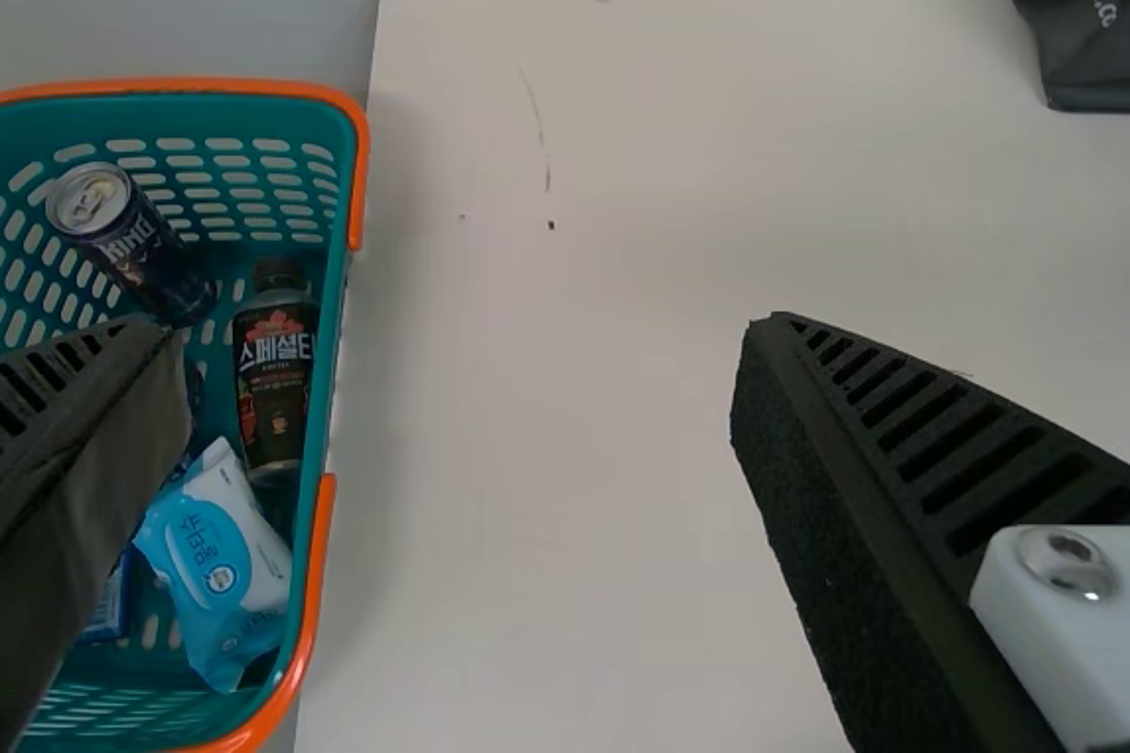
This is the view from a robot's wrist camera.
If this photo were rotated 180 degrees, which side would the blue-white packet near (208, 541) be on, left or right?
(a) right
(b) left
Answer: (a) right
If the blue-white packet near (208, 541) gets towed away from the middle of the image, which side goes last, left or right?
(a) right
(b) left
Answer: (a) right
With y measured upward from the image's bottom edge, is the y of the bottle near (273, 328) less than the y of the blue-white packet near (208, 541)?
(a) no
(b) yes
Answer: (a) no
